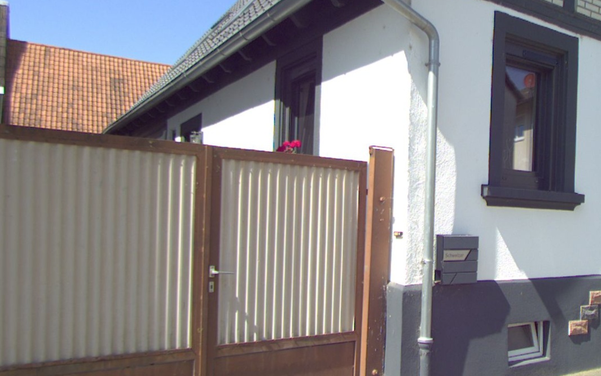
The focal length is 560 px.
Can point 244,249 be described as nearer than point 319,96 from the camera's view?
Yes

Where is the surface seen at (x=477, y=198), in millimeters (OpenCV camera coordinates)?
(1480, 79, 4546)

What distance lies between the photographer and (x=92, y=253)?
3.53m

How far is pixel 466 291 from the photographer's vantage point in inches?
171

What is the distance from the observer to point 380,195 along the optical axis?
4.29 metres

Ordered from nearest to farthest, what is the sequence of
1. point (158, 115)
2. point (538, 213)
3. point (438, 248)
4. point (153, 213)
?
point (153, 213) < point (438, 248) < point (538, 213) < point (158, 115)

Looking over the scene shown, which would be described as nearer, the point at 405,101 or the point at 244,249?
the point at 244,249

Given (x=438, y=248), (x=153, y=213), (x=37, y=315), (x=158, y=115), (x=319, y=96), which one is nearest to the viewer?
(x=37, y=315)

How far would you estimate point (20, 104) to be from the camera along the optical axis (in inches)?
1069

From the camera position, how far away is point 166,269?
3.68 meters

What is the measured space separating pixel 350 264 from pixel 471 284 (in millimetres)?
1044

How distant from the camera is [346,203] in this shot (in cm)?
427

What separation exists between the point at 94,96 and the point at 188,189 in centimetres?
2700

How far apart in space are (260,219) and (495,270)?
2088 mm

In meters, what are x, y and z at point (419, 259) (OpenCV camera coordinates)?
(0.93, 0.53, 4.26)

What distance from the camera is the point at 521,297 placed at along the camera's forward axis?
4.64 meters

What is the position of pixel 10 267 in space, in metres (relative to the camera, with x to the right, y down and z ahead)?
(-1.56, 0.43, 3.33)

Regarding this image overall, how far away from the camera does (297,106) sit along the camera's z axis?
6418 millimetres

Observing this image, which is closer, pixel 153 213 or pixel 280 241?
pixel 153 213

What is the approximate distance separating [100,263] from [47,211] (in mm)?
400

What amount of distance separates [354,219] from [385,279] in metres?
0.50

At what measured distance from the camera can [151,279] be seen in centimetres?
364

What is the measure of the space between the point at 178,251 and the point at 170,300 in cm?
30
